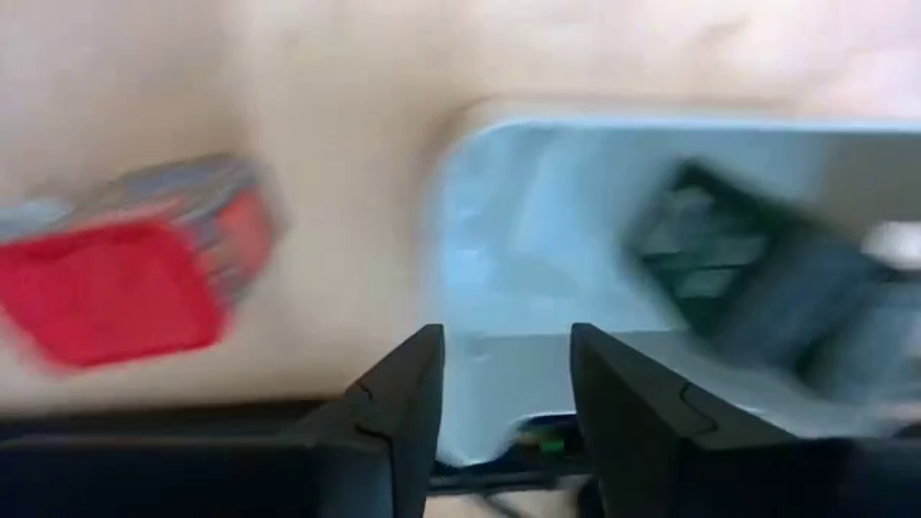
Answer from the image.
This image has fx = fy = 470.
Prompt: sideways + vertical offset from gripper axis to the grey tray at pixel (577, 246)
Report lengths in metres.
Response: 0.048 metres to the right, then 0.023 metres down

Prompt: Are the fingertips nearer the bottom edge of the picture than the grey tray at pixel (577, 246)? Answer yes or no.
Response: Yes

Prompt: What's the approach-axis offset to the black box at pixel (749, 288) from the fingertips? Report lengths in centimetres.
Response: 6.5 centimetres

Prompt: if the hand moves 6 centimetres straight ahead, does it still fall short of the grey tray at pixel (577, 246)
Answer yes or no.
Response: Yes

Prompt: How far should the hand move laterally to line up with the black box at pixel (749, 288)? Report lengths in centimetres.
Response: 9.7 centimetres to the right

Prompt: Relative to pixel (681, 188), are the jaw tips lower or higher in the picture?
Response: Lower

